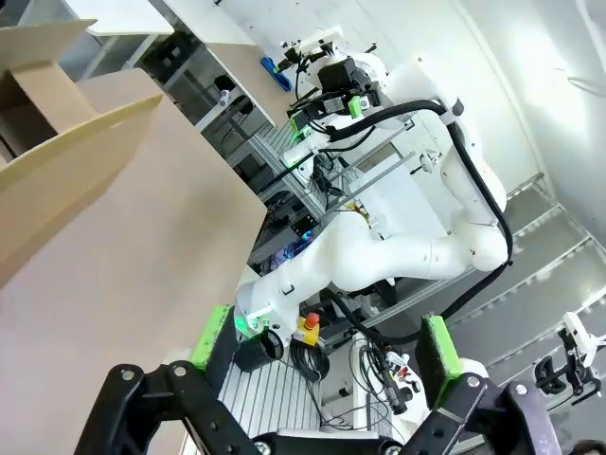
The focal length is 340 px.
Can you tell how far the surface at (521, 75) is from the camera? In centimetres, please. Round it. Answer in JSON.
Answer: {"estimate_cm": 234}
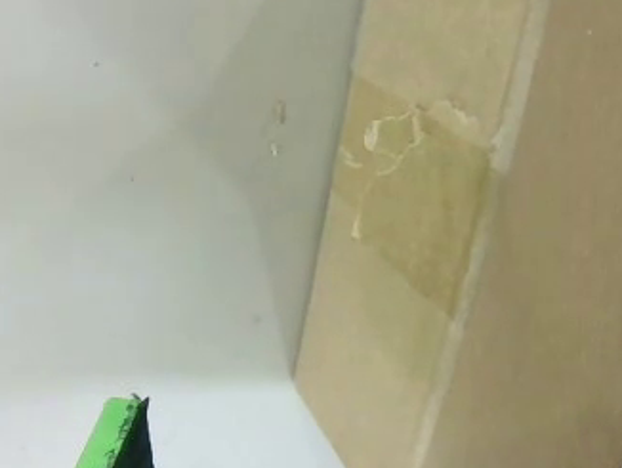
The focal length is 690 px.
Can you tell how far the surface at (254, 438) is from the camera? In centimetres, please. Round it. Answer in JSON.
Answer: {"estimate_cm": 33}
